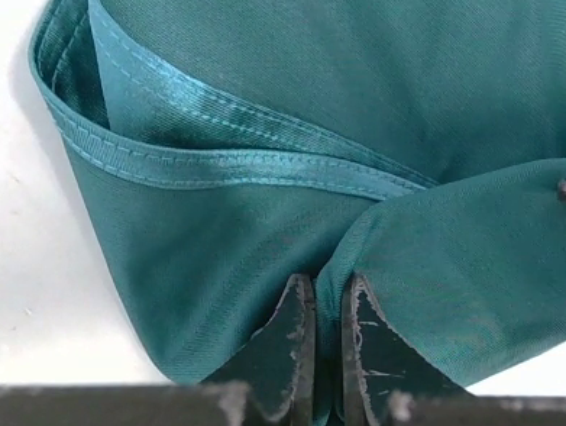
How far is the teal napkin at pixel (420, 44) from me, looking through this camera?
Answer:
about 16.1 centimeters
Order the spot at pixel (448, 213) and the spot at pixel (84, 78) by distance to the camera: which is closest?
Answer:
the spot at pixel (84, 78)
Ranking the spot at pixel (339, 167) and the spot at pixel (75, 21) by distance from the camera, which comes out farther?
Answer:
the spot at pixel (339, 167)
is the spot at pixel (246, 120) further away than 8 centimeters from cam
Answer:
yep
